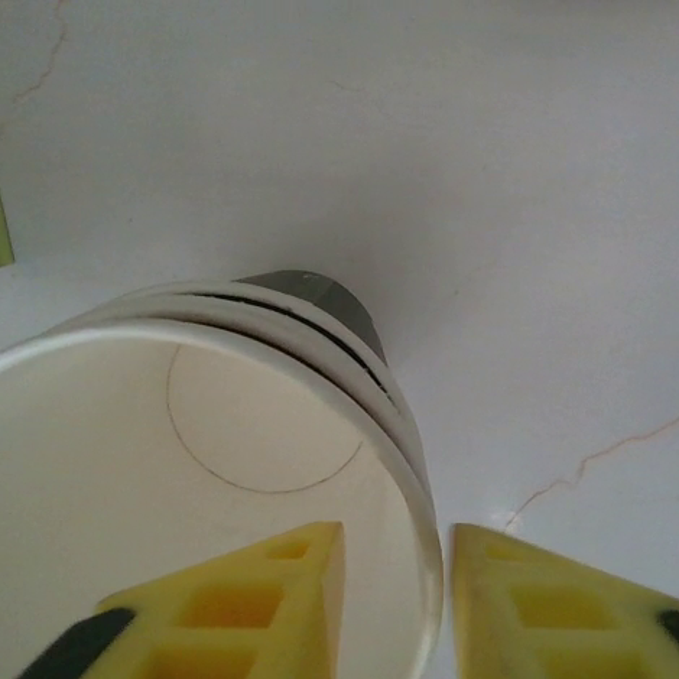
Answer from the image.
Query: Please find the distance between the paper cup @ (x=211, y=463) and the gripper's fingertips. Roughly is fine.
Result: about 8 centimeters
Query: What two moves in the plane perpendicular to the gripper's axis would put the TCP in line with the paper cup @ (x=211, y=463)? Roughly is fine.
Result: left: 5 centimeters / down: 3 centimeters
